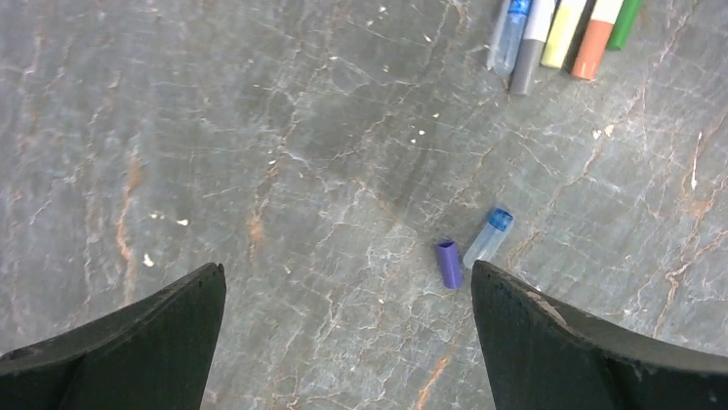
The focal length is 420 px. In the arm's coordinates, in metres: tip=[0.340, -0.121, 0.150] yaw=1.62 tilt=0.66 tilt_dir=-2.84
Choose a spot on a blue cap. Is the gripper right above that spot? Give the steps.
Blue cap: at (444, 247)
Where the gripper would land: (388, 195)
Offset right in the picture: about 0.037 m
Offset up in the picture: about -0.032 m
Picture right, in the arm's axes = (cos(yaw), sin(yaw)) = (cos(1.62), sin(1.62)) = (-0.049, 0.999)
Picture up, in the arm's axes = (-sin(yaw), cos(yaw)) = (-0.999, -0.049)
Move = offset right * picture right + offset up * picture up = 0.037 * (-0.049, 0.999) + (-0.032) * (-0.999, -0.049) = (0.030, 0.039) m
New position = tip + move = (0.340, -0.121) + (0.030, 0.039) = (0.370, -0.082) m
Distance to move = sqrt(0.030^2 + 0.039^2) = 0.049 m
Lined up (within 0.02 m)? 0.049 >= 0.02, so no
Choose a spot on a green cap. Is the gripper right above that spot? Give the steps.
Green cap: at (630, 6)
Where the gripper would land: (388, 195)
Offset right in the picture: about 0.131 m
Offset up in the picture: about 0.109 m
Picture right, in the arm's axes = (cos(yaw), sin(yaw)) = (cos(1.62), sin(1.62)) = (-0.049, 0.999)
Picture up, in the arm's axes = (-sin(yaw), cos(yaw)) = (-0.999, -0.049)
Move = offset right * picture right + offset up * picture up = 0.131 * (-0.049, 0.999) + 0.109 * (-0.999, -0.049) = (-0.115, 0.126) m
New position = tip + move = (0.340, -0.121) + (-0.115, 0.126) = (0.225, 0.005) m
Distance to move = sqrt((-0.115)^2 + 0.126^2) = 0.171 m
Lined up (within 0.02 m)? 0.171 >= 0.02, so no
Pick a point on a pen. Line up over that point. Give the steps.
Pen: at (539, 20)
Where the gripper would land: (388, 195)
Offset right in the picture: about 0.083 m
Offset up in the picture: about 0.103 m
Picture right, in the arm's axes = (cos(yaw), sin(yaw)) = (cos(1.62), sin(1.62)) = (-0.049, 0.999)
Picture up, in the arm's axes = (-sin(yaw), cos(yaw)) = (-0.999, -0.049)
Move = offset right * picture right + offset up * picture up = 0.083 * (-0.049, 0.999) + 0.103 * (-0.999, -0.049) = (-0.107, 0.078) m
New position = tip + move = (0.340, -0.121) + (-0.107, 0.078) = (0.233, -0.043) m
Distance to move = sqrt((-0.107)^2 + 0.078^2) = 0.132 m
Lined up already (within 0.02 m)? 0.132 >= 0.02, so no
